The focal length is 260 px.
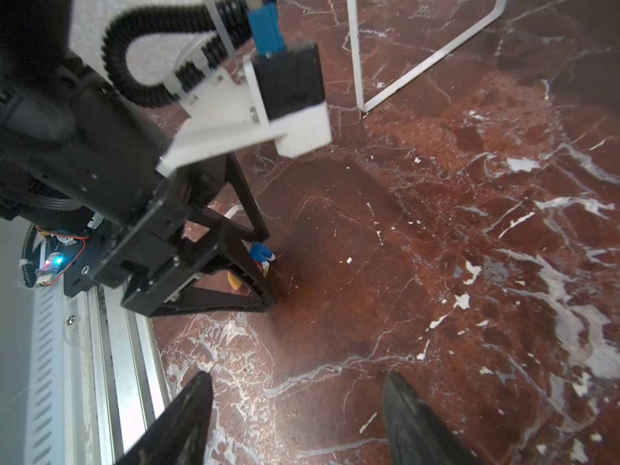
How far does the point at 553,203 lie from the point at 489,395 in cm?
14.1

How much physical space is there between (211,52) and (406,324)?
0.190m

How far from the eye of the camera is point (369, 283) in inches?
8.24

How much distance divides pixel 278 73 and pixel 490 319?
188 mm

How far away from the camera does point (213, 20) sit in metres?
0.104

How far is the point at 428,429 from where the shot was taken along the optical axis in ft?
0.221

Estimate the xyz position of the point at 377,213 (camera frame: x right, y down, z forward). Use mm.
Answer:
(59, -16, 239)

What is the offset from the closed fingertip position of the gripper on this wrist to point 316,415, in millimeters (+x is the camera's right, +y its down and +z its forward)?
(11, 63, 81)

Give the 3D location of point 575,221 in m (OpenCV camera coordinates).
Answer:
(0.185, -0.007, 0.196)

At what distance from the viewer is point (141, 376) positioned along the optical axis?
8.54 inches

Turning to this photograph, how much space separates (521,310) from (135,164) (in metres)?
0.241

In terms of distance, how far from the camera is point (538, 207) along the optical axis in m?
0.207

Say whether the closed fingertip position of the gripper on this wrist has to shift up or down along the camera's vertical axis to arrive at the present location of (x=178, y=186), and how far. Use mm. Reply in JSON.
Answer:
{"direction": "up", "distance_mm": 71}

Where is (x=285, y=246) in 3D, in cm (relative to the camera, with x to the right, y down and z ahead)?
(-2.4, 1.3, 24.5)

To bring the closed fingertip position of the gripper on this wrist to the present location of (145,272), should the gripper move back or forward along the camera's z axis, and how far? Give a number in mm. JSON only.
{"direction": "forward", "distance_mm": 40}

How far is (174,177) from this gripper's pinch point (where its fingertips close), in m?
0.100

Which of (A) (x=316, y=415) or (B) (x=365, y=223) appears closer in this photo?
(A) (x=316, y=415)

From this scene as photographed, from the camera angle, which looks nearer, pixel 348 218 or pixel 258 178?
pixel 348 218

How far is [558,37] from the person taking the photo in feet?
0.939

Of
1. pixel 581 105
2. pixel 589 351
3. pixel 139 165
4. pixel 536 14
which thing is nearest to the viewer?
pixel 139 165

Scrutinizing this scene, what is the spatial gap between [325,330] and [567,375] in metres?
0.141

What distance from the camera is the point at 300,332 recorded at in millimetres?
204

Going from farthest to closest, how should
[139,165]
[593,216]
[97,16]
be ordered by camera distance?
1. [97,16]
2. [593,216]
3. [139,165]

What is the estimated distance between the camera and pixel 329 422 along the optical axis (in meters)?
0.171

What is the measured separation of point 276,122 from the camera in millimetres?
123

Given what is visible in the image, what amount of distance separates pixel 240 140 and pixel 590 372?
22.3 cm
